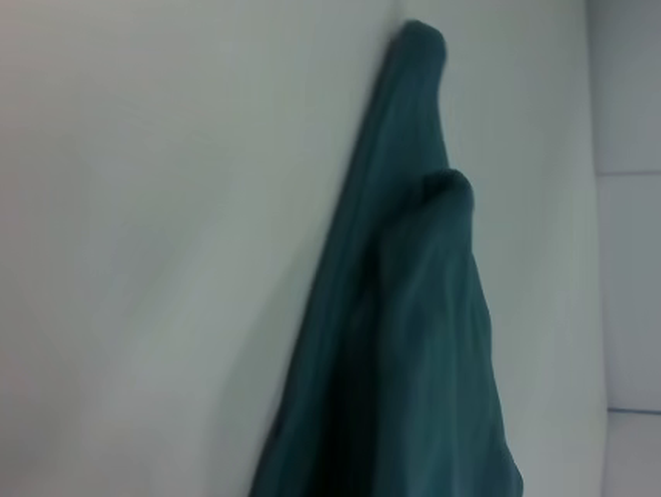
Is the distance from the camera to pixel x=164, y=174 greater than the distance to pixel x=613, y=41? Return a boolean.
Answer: False
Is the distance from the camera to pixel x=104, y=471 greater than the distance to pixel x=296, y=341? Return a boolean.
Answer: False
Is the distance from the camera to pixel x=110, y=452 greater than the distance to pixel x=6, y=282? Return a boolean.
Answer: True
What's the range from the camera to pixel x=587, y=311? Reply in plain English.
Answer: It's 101.0 centimetres away.
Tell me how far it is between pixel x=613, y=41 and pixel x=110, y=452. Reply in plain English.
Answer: roughly 89.2 centimetres
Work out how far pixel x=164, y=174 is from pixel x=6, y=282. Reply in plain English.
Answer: Best guess: 5.2 centimetres.
